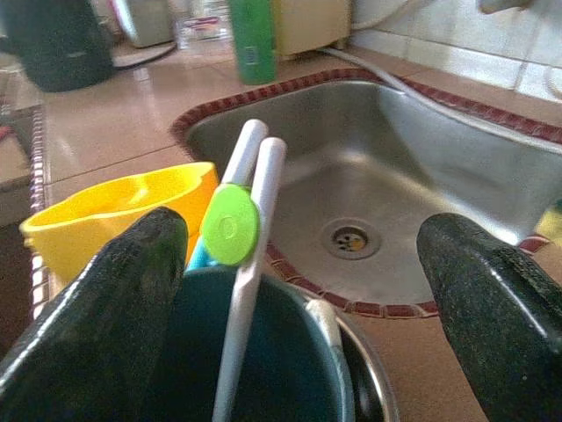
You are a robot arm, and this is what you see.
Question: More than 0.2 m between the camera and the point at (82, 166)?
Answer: yes

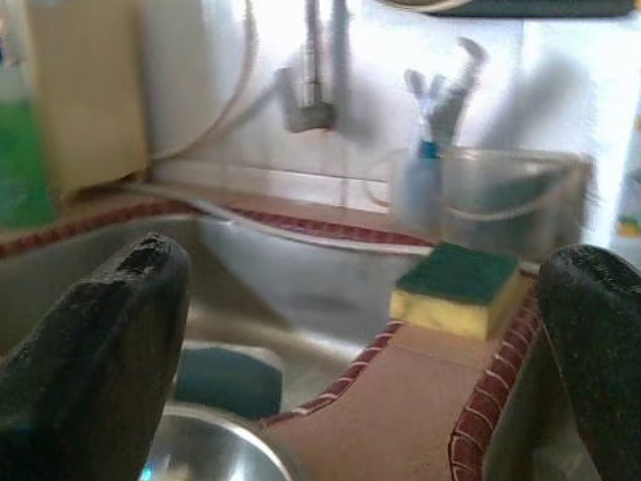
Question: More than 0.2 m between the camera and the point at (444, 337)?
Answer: yes

